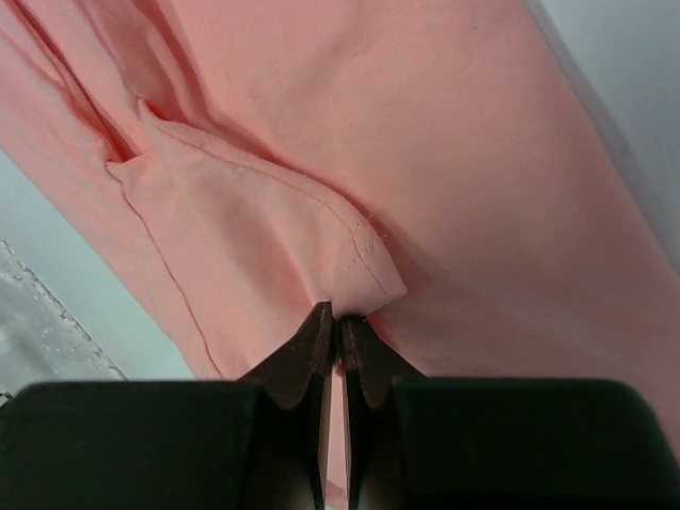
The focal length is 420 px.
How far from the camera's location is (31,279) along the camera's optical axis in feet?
1.091

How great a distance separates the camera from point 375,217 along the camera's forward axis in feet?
0.440

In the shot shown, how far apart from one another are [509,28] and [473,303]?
79 millimetres

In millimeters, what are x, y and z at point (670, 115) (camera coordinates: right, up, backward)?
(70, 29, -88)

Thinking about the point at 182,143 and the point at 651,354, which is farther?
the point at 182,143

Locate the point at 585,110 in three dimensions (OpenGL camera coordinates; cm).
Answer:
(5.6, 3.3, -9.5)

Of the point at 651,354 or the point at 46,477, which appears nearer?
the point at 46,477

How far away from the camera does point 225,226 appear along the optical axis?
0.163 m

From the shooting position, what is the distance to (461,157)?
0.367 ft

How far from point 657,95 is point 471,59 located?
0.039 metres

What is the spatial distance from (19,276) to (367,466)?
39.5 centimetres

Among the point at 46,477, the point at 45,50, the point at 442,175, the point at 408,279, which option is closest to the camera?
the point at 46,477

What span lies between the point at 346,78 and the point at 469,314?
8.2cm

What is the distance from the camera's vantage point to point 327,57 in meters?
0.113

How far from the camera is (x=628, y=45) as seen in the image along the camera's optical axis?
0.085m

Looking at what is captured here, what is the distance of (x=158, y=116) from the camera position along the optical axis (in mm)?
148

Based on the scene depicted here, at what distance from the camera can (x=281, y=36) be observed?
4.57 inches

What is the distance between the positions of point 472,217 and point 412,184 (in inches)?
0.77

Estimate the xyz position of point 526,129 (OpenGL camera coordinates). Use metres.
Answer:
(0.045, 0.030, -0.101)

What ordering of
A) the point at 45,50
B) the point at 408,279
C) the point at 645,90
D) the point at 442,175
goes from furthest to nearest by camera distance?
the point at 45,50 > the point at 408,279 > the point at 442,175 > the point at 645,90

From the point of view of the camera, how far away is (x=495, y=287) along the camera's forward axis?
12.8 cm
